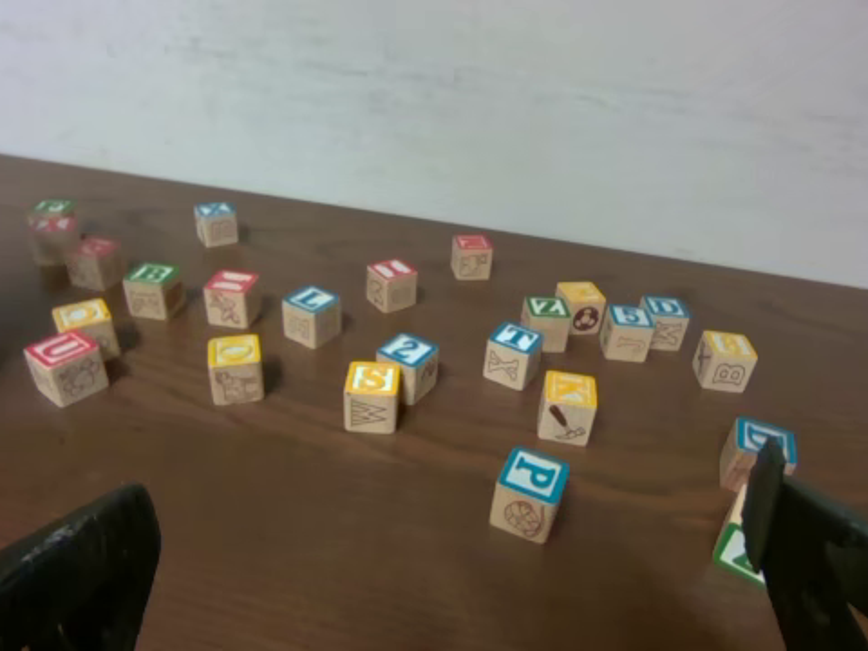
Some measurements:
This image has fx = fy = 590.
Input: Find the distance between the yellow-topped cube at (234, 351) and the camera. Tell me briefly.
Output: I'd estimate 0.354 m.
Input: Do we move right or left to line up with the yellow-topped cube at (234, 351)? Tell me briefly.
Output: Looks like left.
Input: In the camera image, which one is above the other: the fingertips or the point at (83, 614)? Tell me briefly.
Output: In the camera image, the fingertips are above the point at (83, 614).
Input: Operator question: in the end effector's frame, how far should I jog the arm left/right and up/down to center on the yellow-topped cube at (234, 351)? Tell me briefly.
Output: Move 0.131 m left and 0.091 m down.
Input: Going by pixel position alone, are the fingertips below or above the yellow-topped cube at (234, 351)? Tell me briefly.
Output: The fingertips appear below the yellow-topped cube at (234, 351) in the picture.
